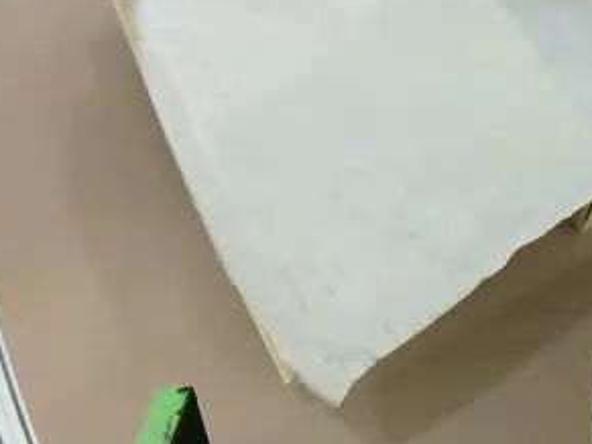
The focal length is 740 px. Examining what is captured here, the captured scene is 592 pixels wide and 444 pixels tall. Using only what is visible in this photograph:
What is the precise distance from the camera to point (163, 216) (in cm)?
50.6

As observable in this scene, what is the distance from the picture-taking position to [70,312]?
1.619ft

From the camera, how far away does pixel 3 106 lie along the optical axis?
1.896 ft

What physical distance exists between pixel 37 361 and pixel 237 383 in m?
0.146

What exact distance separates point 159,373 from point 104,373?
4.0 centimetres

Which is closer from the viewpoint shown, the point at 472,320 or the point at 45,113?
the point at 472,320

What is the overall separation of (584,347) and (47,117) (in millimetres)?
430

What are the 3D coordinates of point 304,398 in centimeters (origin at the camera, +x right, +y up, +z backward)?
(0.3, -10.7, -44.1)

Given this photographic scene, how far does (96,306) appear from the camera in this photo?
0.491 m

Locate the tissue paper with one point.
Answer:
[452, 29]

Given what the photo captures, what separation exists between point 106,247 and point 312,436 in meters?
0.195

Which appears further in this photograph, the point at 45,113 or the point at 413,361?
the point at 45,113

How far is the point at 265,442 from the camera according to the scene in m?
0.435

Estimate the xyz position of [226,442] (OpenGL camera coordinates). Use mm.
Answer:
(-45, -135, -439)

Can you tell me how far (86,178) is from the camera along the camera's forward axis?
53.2 cm

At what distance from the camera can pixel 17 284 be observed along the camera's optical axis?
51.1 centimetres

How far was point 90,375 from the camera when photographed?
0.473m
